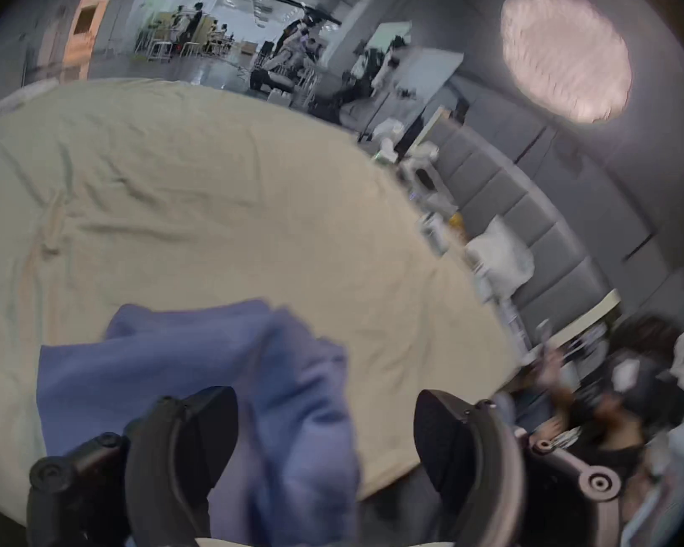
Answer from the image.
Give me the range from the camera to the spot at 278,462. 130 millimetres
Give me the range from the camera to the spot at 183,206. 232 millimetres
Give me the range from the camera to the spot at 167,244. 194 millimetres
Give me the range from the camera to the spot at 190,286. 186 millimetres
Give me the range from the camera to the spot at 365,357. 252 millimetres
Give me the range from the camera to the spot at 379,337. 286 millimetres
